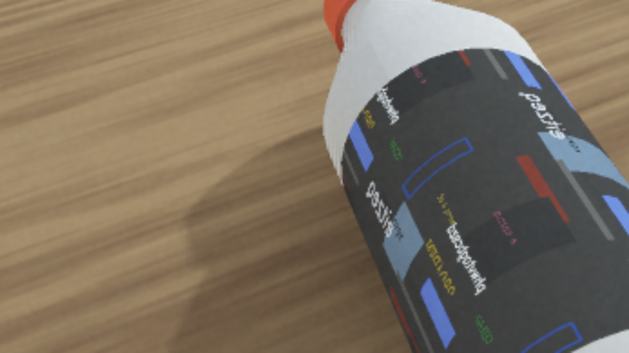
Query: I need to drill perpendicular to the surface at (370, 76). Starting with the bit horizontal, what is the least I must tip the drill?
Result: About 47 degrees
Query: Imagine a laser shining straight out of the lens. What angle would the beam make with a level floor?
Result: About 39 degrees
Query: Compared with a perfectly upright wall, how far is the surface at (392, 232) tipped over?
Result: About 20 degrees
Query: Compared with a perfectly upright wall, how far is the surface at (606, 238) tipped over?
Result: About 79 degrees
